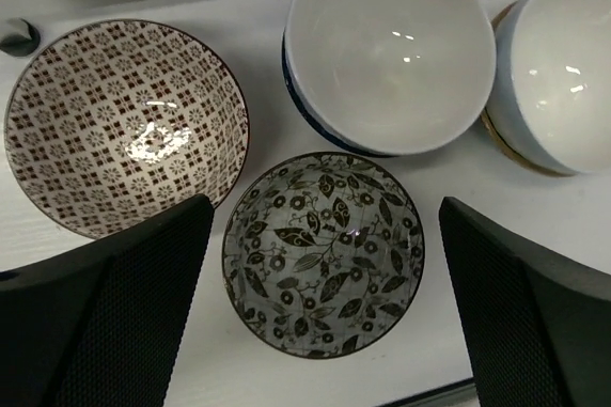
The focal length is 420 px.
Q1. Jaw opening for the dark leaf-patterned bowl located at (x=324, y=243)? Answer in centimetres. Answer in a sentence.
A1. The width of the dark leaf-patterned bowl located at (x=324, y=243) is 11.6 cm.

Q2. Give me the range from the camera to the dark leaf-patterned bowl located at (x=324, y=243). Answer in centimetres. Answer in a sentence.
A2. The range from the camera to the dark leaf-patterned bowl located at (x=324, y=243) is 28.8 cm.

